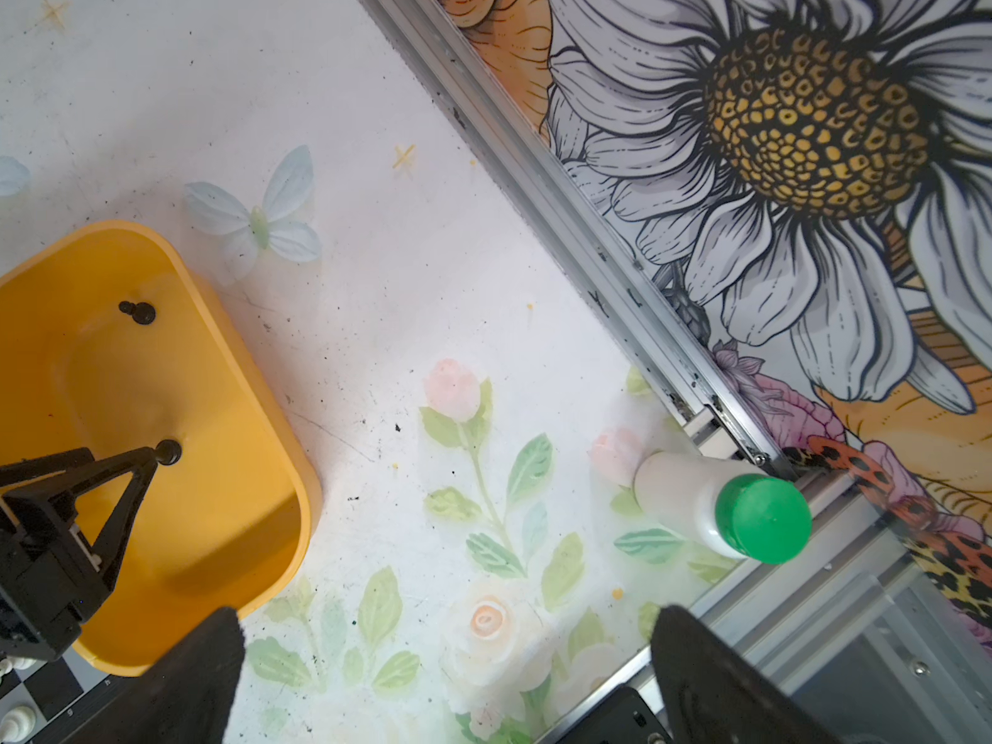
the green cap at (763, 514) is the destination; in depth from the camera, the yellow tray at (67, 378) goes closer
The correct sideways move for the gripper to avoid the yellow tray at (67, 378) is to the right.
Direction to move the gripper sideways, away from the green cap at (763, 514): left.
